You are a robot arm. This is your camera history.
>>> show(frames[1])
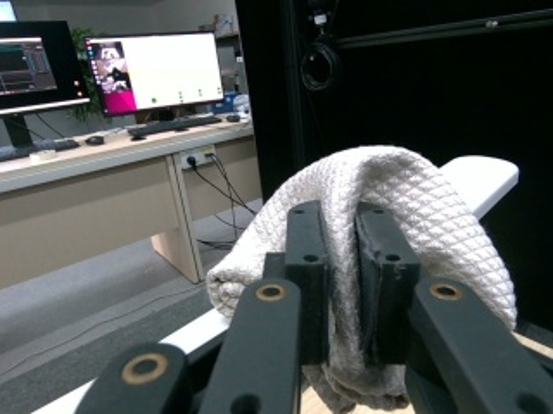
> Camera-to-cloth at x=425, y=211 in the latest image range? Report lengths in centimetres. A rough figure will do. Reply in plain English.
Approximately 10 cm.
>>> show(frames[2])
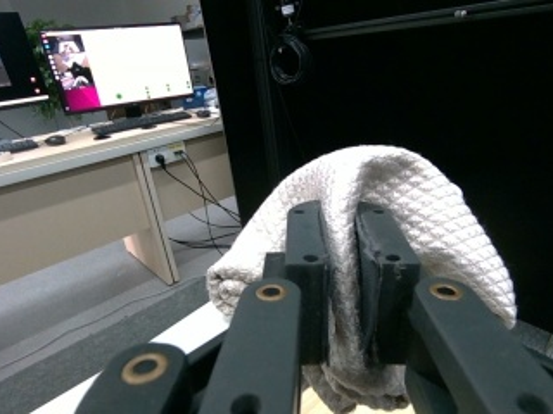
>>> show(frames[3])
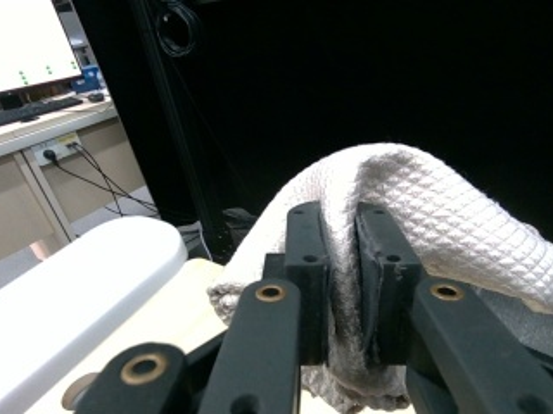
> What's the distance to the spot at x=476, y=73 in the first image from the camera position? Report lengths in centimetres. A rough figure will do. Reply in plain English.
102 cm from the camera.
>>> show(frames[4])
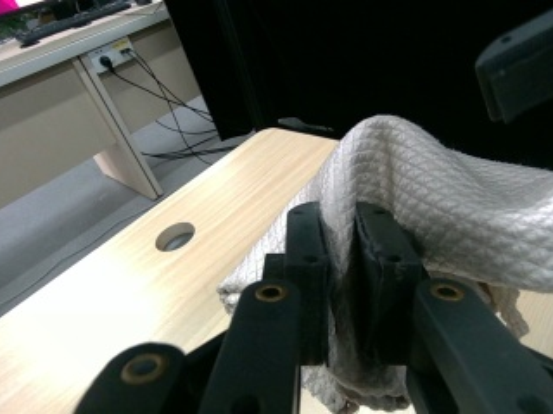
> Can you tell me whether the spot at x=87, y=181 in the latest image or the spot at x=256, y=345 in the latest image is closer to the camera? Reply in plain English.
The spot at x=256, y=345 in the latest image is closest.
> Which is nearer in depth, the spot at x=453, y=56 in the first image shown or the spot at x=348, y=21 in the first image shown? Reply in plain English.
The nearer one is the spot at x=453, y=56 in the first image shown.
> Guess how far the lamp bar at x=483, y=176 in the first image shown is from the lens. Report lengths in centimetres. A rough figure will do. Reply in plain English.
I'd say 19 cm.
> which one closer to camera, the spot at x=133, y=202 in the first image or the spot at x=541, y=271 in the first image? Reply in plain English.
The nearer one is the spot at x=541, y=271 in the first image.
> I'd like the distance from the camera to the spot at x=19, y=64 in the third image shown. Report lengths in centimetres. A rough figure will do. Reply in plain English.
Depth: 164 cm.
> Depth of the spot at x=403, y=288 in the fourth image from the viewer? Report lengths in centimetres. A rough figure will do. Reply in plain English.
Around 7 cm.
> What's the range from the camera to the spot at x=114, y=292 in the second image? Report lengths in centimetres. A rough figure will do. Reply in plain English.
I'd say 189 cm.
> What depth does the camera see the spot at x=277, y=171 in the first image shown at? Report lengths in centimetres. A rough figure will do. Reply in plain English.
Roughly 165 cm.
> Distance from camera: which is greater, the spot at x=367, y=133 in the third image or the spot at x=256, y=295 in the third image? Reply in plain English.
the spot at x=367, y=133 in the third image
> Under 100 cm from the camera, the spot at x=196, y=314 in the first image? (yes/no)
No
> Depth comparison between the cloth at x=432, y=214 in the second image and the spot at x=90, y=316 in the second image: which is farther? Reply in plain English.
I think the spot at x=90, y=316 in the second image.
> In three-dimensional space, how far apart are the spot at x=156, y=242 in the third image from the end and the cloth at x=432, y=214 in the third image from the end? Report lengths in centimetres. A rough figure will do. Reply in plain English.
Approximately 180 cm.
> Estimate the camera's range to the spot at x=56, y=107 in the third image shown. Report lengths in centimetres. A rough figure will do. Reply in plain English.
162 cm.
